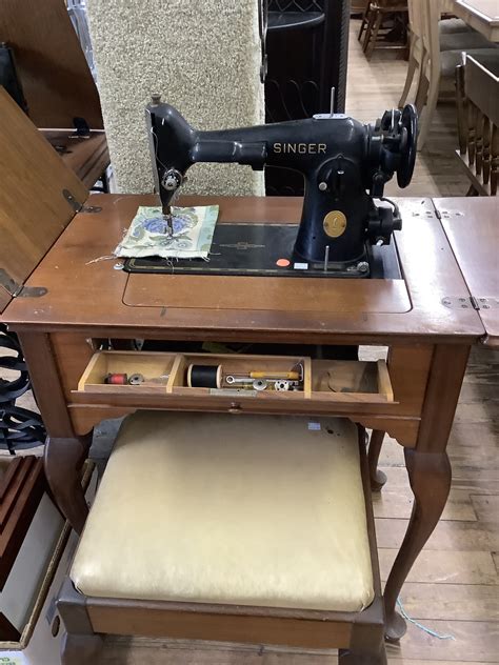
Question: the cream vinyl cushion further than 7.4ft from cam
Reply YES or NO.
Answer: NO

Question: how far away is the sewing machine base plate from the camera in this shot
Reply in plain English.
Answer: In camera coordinates, the sewing machine base plate has a depth of 4.5ft.

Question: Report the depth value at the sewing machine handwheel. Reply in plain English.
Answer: The distance from the camera to the sewing machine handwheel is 4.1ft.

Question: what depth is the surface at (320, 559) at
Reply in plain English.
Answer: From where the picture was taken, the surface at (320, 559) is about 4.3ft away.

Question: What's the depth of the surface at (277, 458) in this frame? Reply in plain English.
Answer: The surface at (277, 458) sits 4.7ft from the camera.

